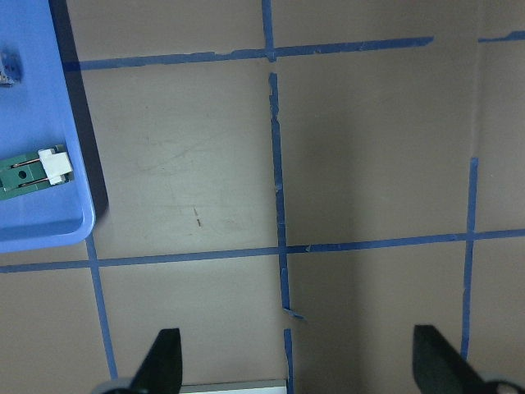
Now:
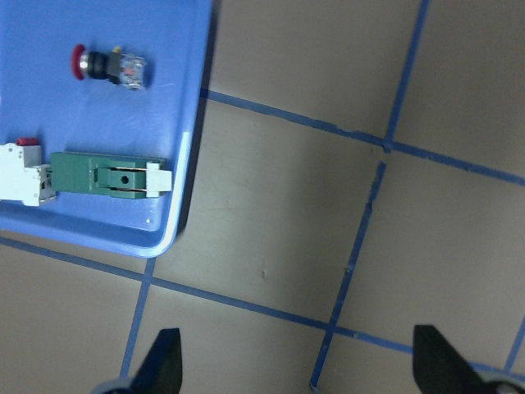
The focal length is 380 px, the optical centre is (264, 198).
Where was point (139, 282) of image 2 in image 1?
[88, 268]
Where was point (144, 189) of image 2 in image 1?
[45, 177]
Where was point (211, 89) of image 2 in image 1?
[80, 59]
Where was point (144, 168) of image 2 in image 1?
[38, 158]
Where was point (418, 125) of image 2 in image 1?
[292, 23]
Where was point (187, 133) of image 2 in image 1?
[66, 111]
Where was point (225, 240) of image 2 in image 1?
[151, 201]
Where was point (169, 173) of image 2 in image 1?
[63, 154]
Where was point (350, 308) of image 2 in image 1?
[294, 226]
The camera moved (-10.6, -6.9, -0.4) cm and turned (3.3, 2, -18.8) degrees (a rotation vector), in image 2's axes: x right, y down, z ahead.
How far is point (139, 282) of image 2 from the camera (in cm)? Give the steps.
Same point in image 1: (88, 268)
Lens distortion: small
Without the rotation = (88, 268) rotated by (-3.3, -2, 18.8) degrees = (53, 227)
Parallax in x = 53 - 139 = -86 px
Pixels from centre = 53 - 264 = -211 px
Depth = (focal length * move right - pixels from centre * move ahead) / parallax = (380 * (-10.6) - (-211) * (-0.4)) / (-86) = (-4028 - 84.4) / (-86) = -4112.4 / (-86) = 47.8 cm
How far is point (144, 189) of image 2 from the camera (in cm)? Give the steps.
Same point in image 1: (45, 177)
Lens distortion: small
Without the rotation = (45, 177) rotated by (-3.3, -2, 18.8) degrees = (44, 126)
Parallax in x = 44 - 144 = -100 px
Pixels from centre = 44 - 264 = -220 px
Depth = (focal length * move right - pixels from centre * move ahead) / parallax = (380 * (-10.6) - (-220) * (-0.4)) / (-100) = (-4028 - 88) / (-100) = -4116 / (-100) = 41.2 cm
